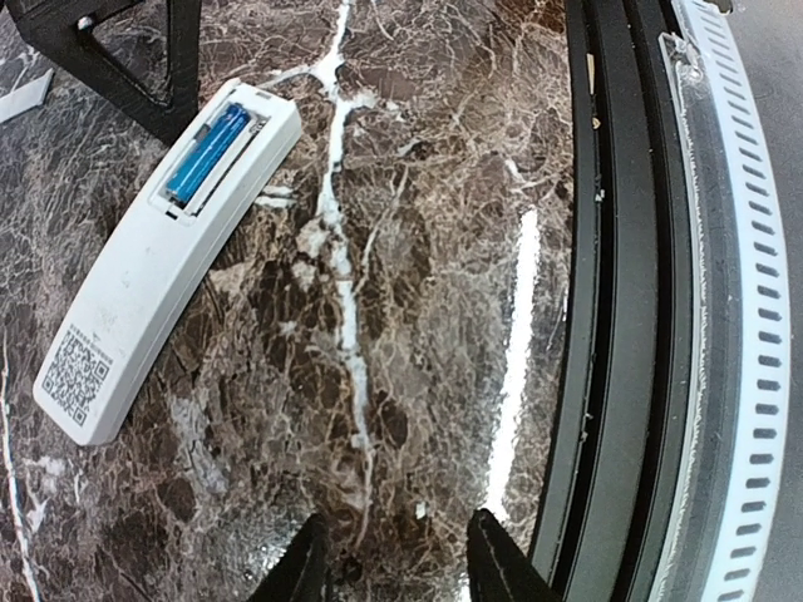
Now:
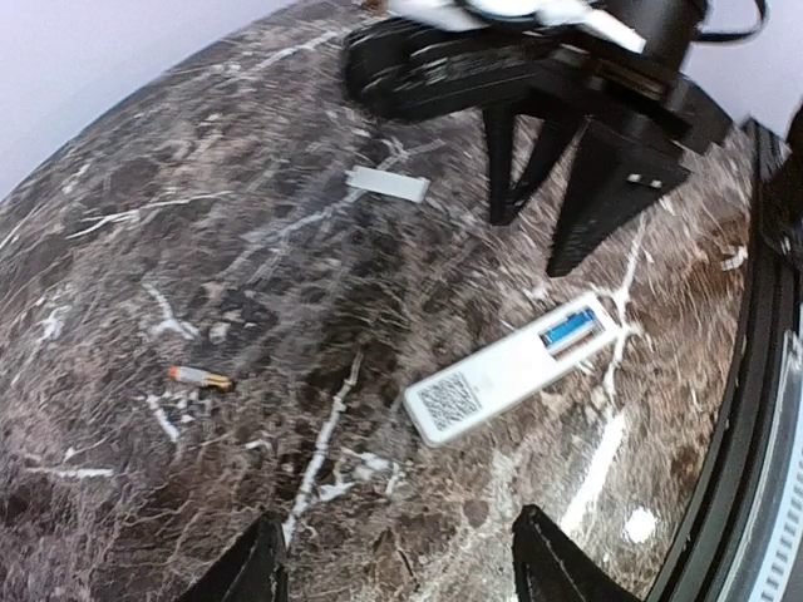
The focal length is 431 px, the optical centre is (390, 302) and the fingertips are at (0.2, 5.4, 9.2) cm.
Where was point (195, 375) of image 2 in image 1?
out of view
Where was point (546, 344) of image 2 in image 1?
[176, 201]
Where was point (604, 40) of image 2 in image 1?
out of view
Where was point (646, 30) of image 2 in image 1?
out of view
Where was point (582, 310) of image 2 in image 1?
[224, 112]
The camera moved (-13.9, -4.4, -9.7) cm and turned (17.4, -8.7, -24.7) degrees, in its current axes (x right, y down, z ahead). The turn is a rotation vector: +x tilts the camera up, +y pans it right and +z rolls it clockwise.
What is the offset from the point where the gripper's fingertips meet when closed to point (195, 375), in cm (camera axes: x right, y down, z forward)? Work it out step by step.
Match in image 1: out of view, so can't triangulate
Estimated depth ≈ 25.2 cm
Right of the camera ≈ -12.4 cm
Down from the camera ≈ 4.6 cm
Offset = (right, down, depth) − fingertips = (-12.4, 4.6, 25.2) − (0.2, 5.4, 9.2) = (-12.6, -0.8, 16.0) cm
Is that point where the fingertips would close? no
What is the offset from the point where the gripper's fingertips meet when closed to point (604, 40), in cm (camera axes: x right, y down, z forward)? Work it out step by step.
Match in image 1: out of view, so can't triangulate
Estimated depth ≈ 11.5 cm
Right of the camera ≈ 7.2 cm
Down from the camera ≈ -8.9 cm
Offset = (right, down, depth) − fingertips = (7.2, -8.9, 11.5) − (0.2, 5.4, 9.2) = (7.0, -14.3, 2.3) cm
Is that point where the fingertips would close? no
